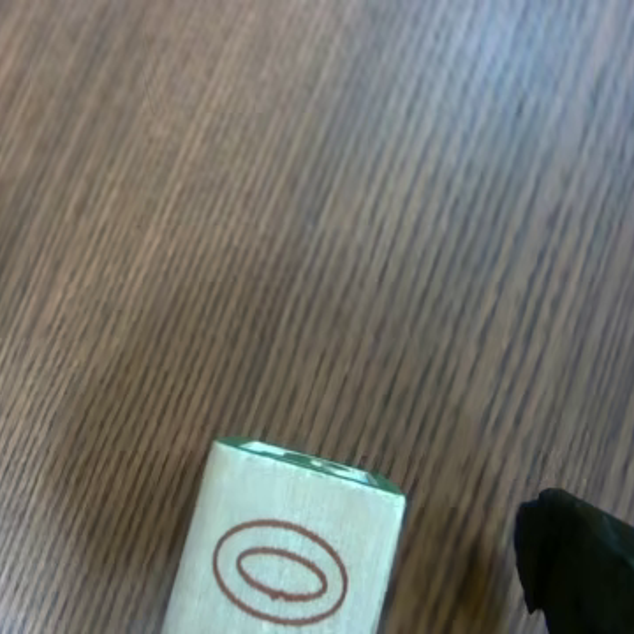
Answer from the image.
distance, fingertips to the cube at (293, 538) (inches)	0.5
